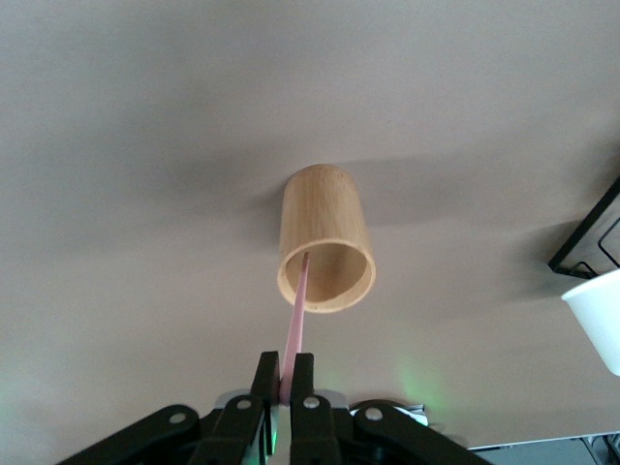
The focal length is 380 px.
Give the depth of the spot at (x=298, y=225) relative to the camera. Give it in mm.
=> Approx. 311 mm
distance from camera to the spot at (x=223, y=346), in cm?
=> Approx. 56.1 cm
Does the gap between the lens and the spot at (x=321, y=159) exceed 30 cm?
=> Yes
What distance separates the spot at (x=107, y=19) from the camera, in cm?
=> Approx. 30.1 cm
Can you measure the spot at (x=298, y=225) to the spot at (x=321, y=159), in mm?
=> Approx. 99 mm
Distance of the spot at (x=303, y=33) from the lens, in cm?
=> Approx. 31.0 cm
